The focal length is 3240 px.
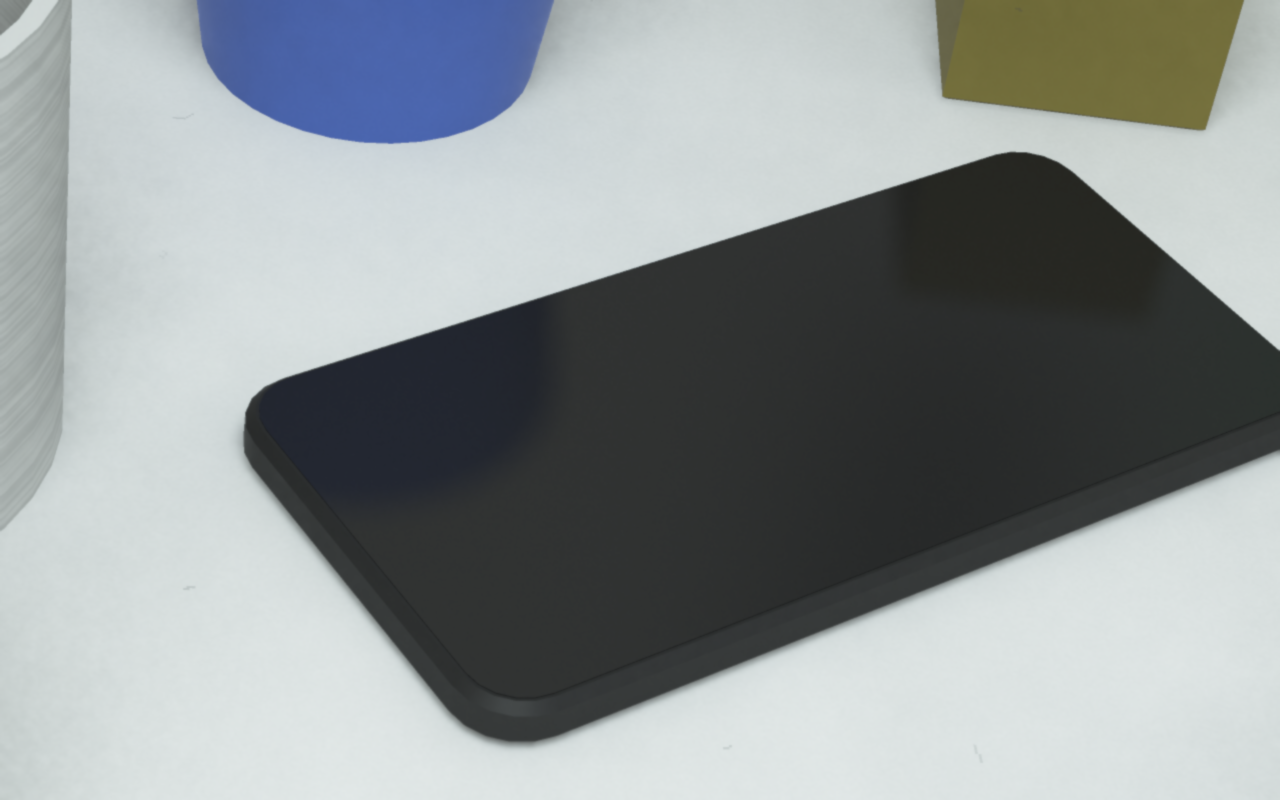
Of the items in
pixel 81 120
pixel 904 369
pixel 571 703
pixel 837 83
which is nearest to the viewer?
pixel 571 703

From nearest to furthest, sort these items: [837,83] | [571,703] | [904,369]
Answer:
[571,703]
[904,369]
[837,83]

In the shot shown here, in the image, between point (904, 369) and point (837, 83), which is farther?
point (837, 83)

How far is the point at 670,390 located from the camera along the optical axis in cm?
49.7

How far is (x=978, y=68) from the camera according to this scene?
0.58 m

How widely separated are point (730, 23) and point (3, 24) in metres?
0.17

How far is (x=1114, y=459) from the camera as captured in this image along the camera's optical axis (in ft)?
1.63

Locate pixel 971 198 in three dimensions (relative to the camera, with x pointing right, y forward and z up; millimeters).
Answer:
(56, 546, 34)

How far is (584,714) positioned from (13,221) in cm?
10.3

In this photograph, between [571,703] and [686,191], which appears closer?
[571,703]

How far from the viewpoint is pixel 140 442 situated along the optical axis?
0.48 meters

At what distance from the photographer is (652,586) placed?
46.3 cm

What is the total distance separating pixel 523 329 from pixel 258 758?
9.4 cm

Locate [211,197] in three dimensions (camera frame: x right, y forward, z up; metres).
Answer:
(-0.070, 0.532, 0.033)

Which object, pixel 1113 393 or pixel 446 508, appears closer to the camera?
pixel 446 508

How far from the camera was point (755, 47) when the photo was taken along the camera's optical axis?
58.7cm

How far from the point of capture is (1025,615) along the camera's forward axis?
48.1cm

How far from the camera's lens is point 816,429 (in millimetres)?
494

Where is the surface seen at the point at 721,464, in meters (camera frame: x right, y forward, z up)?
(0.012, 0.485, -0.010)

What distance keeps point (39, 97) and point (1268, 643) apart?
0.20 metres

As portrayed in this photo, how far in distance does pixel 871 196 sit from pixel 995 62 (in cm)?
4.9

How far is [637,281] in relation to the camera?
516 millimetres

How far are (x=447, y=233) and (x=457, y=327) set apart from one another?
3.5 cm
